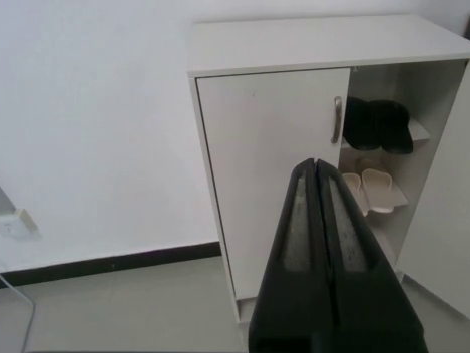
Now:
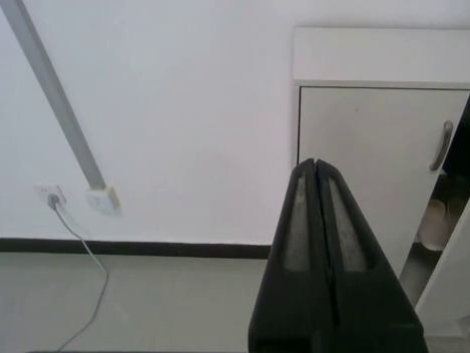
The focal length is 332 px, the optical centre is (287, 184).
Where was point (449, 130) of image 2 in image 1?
[339, 105]
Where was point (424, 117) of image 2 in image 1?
[315, 96]
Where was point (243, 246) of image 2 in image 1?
[179, 249]
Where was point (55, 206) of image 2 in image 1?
out of view
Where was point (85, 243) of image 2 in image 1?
[1, 275]
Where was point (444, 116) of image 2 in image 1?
[333, 93]
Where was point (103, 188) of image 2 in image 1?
[13, 211]
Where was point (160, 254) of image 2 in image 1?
[92, 272]
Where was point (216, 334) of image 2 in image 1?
[163, 341]
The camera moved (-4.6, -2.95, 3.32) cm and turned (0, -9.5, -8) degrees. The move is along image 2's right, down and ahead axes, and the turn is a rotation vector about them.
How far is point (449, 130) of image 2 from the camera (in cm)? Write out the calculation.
Match in image 1: (339, 105)
Lens distortion: small
Corrected for the turn = (339, 105) rotated by (0, 9.5, 8) degrees = (408, 114)
Shift in x = 408 - 449 = -41 px
Pixels from centre = 408 - 287 = 121 px
Depth = (focal length * move right - pixels from centre * move ahead) / shift = (332 * (-4.6) - 121 * 3.32) / (-41) = (-1527.2 - 401.72) / (-41) = -1928.92 / (-41) = 47.0 cm
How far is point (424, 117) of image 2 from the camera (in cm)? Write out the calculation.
Match in image 1: (315, 96)
Lens distortion: small
Corrected for the turn = (315, 96) rotated by (0, 9.5, 8) degrees = (384, 102)
Shift in x = 384 - 424 = -40 px
Pixels from centre = 384 - 287 = 97 px
Depth = (focal length * move right - pixels from centre * move ahead) / shift = (332 * (-4.6) - 97 * 3.32) / (-40) = (-1527.2 - 322.04) / (-40) = -1849.24 / (-40) = 46.2 cm
